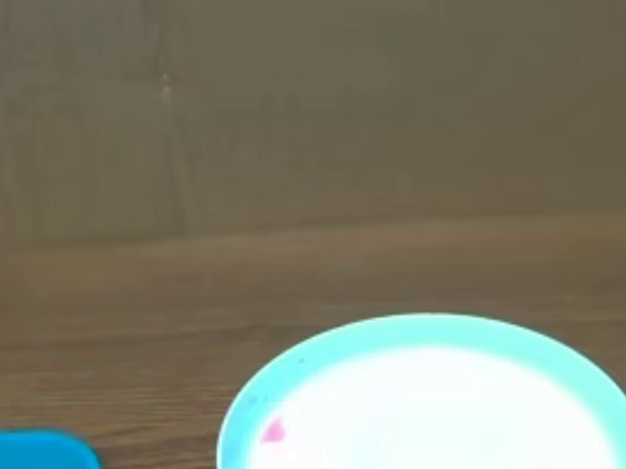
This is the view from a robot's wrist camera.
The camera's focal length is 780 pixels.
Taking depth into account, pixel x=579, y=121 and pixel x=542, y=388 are 10.6 inches apart.
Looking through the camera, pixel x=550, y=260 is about 21.2 inches away.
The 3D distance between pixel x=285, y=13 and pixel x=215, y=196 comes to 6.2 inches.
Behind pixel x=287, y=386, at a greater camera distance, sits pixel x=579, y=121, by 7.3 inches.
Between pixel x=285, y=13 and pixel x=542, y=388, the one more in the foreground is pixel x=542, y=388.
